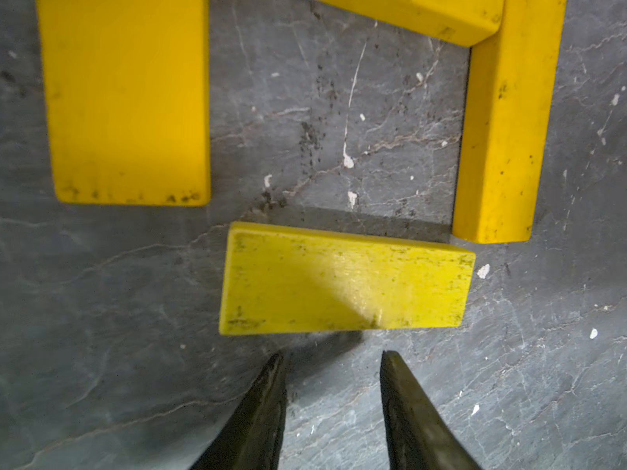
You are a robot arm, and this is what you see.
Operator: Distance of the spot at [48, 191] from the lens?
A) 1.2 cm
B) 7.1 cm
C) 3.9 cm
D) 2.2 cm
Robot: B)
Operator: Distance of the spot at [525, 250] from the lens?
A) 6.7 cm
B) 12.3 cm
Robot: B)
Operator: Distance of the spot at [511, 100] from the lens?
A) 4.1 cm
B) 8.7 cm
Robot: B)
